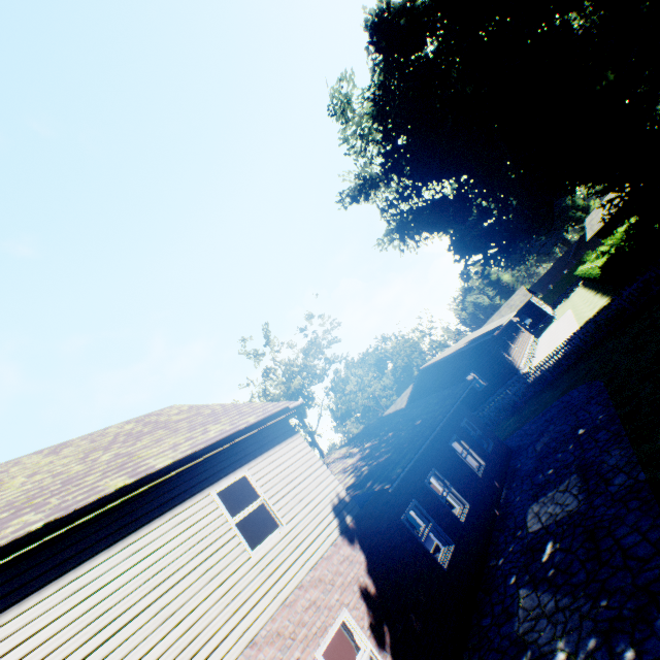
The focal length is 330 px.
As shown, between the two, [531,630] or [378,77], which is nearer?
[531,630]

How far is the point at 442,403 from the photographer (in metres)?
14.4

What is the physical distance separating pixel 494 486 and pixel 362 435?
6.34m

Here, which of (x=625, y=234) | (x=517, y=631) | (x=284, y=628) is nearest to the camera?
(x=284, y=628)

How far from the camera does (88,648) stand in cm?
466

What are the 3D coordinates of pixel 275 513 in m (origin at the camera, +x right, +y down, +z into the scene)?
(-1.23, 4.17, 7.51)

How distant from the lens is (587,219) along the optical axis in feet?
151

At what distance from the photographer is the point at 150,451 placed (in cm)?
802

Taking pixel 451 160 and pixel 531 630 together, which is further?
pixel 451 160

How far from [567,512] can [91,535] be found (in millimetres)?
10562

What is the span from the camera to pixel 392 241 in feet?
111

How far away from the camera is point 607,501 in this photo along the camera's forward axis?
753cm

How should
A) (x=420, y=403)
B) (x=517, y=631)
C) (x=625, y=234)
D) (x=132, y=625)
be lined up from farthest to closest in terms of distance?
(x=625, y=234) > (x=420, y=403) > (x=517, y=631) > (x=132, y=625)

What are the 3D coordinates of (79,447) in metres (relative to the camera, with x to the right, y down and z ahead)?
(-7.54, 3.53, 9.95)

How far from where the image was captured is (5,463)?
31.9 feet

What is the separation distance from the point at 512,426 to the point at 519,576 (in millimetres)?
13120

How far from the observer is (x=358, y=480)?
990 centimetres

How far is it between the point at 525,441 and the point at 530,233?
2070 centimetres

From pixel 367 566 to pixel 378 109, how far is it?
3158cm

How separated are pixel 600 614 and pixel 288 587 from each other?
5426 millimetres

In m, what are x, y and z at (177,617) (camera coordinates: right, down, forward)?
(-2.48, 4.68, 5.38)

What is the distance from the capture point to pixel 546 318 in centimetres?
4844
